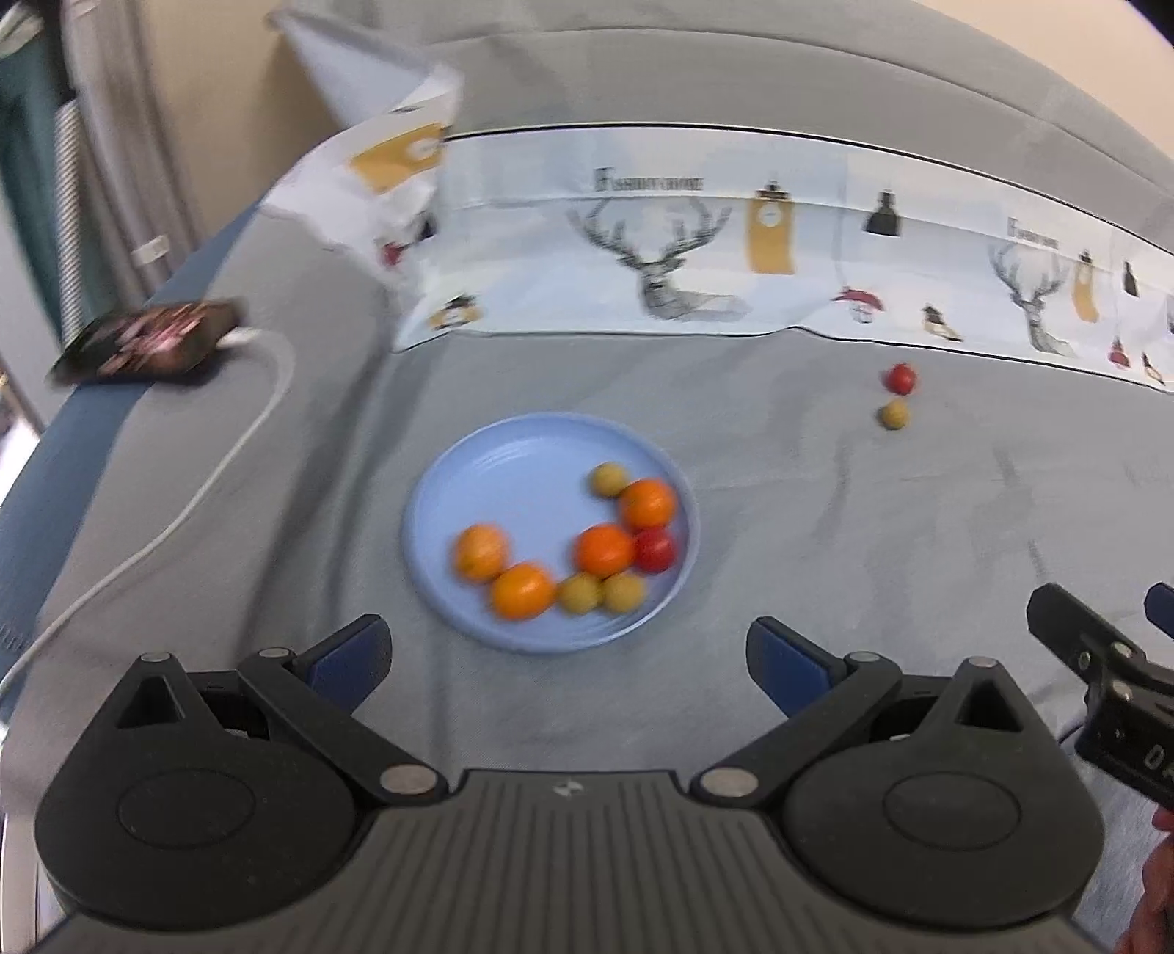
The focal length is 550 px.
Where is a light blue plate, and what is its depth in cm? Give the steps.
Pixel: (519, 475)
Edge pixels: (403, 533), (697, 533)
Size in the image = 697 - 403 = 294 px
True size ≈ 19.9 cm
Depth = focal length * true size / size in the image = 550 * 19.9 / 294 = 37.2 cm
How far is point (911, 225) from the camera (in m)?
0.568
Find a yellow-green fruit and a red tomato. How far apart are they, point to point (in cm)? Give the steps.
Yellow-green fruit: pixel (580, 591), depth ≈ 33.9 cm
Red tomato: pixel (654, 544), depth ≈ 35.4 cm
Difference in the image plane ≈ 5.6 cm
Depth difference = 35.4 - 33.9 = 1.5 cm
Total distance = sqrt(difference in the image plane^2 + depth difference^2) = sqrt(5.6^2 + 1.5^2) = 5.8 cm
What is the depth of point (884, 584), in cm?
35.6
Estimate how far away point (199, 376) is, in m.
0.271
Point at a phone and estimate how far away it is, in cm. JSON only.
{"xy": [165, 343], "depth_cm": 26.8}
